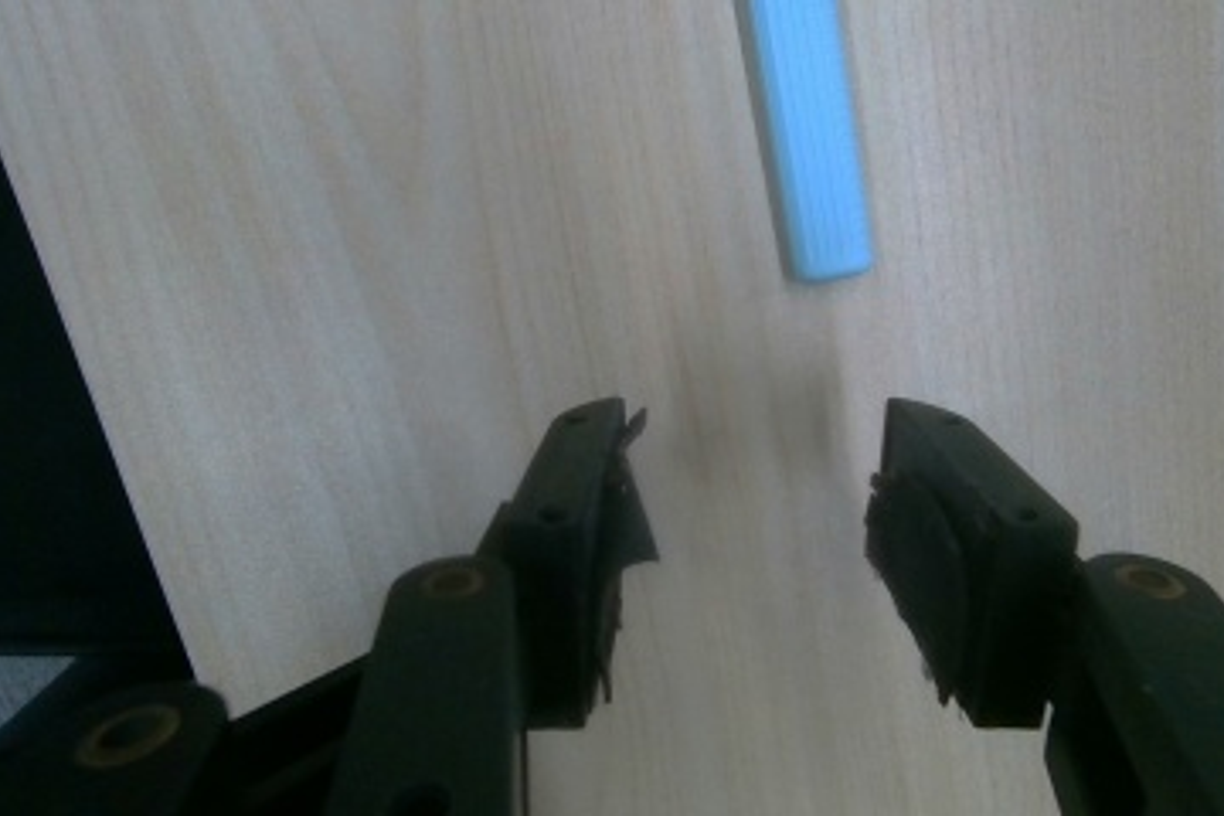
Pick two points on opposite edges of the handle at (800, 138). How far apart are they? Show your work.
Actual span ≈ 1.5 cm
Edges: (761, 145), (855, 129)
Apparent span = √((855 − 761)² + (145 − 129)²) = 95 px
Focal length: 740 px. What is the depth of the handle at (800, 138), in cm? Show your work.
Depth = focal length × actual span ÷ apparent span = 740 × 1.5 ÷ 95 = 11.7 cm
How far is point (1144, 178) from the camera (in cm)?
11.9
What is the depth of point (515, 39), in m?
0.113
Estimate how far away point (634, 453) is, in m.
0.133
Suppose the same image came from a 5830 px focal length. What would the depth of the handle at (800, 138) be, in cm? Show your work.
Depth = focal length × actual span ÷ apparent span = 5830 × 1.5 ÷ 95 = 92.1 cm
